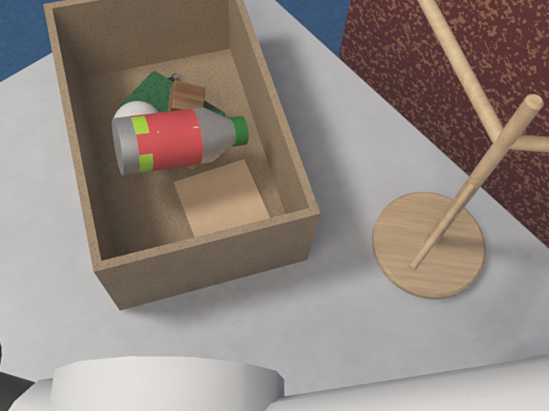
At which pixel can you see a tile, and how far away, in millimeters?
[220,199], 670 millimeters

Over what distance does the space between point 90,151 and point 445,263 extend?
1.287 feet

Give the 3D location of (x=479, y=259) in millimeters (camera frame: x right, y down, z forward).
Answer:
(218, 58, 645)

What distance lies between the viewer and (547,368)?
0.26 meters

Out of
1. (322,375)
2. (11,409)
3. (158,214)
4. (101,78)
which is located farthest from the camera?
(101,78)

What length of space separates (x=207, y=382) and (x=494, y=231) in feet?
1.67

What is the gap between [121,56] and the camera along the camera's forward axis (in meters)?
0.72

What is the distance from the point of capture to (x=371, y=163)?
2.316ft

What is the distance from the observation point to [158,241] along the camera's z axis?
25.55 inches

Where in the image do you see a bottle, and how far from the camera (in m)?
[174, 139], 0.577 m

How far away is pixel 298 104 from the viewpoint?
2.416 ft

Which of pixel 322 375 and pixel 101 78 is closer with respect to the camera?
pixel 322 375

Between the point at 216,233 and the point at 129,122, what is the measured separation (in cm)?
13.9

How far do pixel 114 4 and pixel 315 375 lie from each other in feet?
1.43

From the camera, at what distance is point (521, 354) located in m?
0.62

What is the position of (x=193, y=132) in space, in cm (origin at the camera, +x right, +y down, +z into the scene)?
(-7.7, -7.0, 58.3)

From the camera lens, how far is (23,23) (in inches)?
64.65

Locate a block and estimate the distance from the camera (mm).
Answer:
(185, 96), 648 mm

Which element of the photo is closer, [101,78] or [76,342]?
[76,342]

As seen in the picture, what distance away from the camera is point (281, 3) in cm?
171.6
